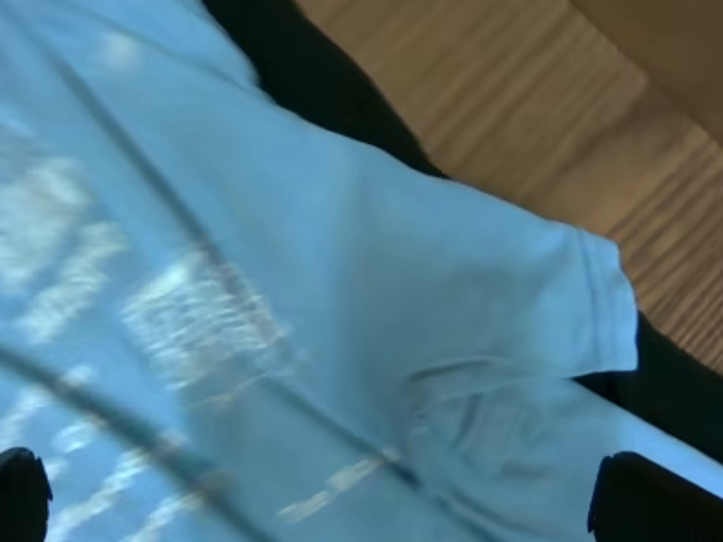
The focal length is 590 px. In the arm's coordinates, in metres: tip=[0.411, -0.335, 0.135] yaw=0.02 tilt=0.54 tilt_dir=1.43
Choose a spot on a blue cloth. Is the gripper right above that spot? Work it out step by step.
Blue cloth: at (271, 329)
Going straight down, the gripper lands at: (286, 393)
Gap right in the picture: about -0.007 m
Gap up in the picture: about 0.024 m
Picture right, in the arm's axes = (cos(yaw), sin(yaw)) = (cos(0.02), sin(0.02)) = (1.000, 0.020)
Picture up, in the arm's axes = (-sin(yaw), cos(yaw)) = (-0.020, 1.000)
Move = gap right * picture right + gap up * picture up = -0.007 * (1.000, 0.020) + 0.024 * (-0.020, 1.000) = (-0.007, 0.024) m
Target = tip + move = (0.411, -0.335) + (-0.007, 0.024) = (0.404, -0.311) m
Distance to move = sqrt((-0.007)^2 + 0.024^2) = 0.025 m
Lined up (within 0.02 m)? 0.025 >= 0.02, so no
